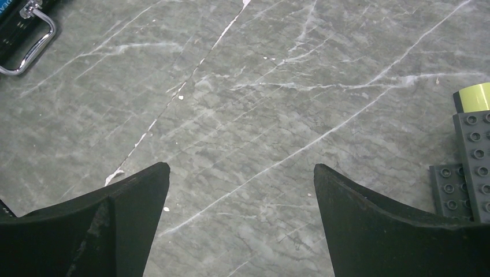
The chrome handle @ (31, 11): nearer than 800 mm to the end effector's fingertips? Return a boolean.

true

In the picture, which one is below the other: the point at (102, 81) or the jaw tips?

the jaw tips

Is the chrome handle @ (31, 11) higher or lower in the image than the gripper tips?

higher

